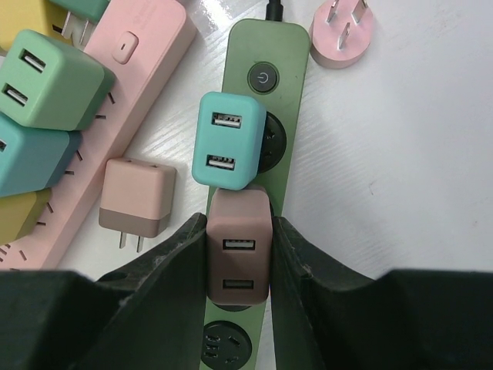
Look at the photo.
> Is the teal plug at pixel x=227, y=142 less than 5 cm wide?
Yes.
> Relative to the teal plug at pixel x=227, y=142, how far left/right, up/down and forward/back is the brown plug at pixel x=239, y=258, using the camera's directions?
Right: 0.5 cm / down: 4.6 cm / back: 1.0 cm.
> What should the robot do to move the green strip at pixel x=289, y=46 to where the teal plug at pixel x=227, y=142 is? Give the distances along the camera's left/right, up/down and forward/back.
Left: 3.1 cm / down: 5.7 cm / back: 3.6 cm.
